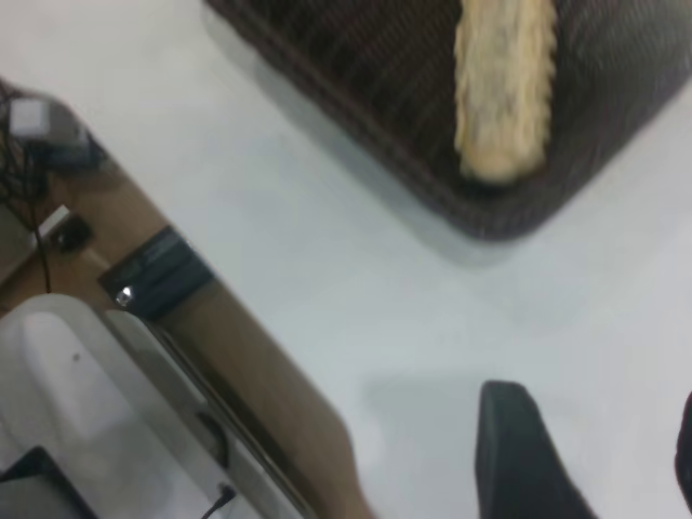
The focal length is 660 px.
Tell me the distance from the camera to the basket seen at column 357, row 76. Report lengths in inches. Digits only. 18.5
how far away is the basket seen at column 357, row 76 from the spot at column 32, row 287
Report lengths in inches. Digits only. 44.7
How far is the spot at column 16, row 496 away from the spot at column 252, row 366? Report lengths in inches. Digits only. 26.4
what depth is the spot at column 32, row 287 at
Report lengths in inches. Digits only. 54.4
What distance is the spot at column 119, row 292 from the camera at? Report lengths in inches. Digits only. 51.7
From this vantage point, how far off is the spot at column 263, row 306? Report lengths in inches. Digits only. 18.1
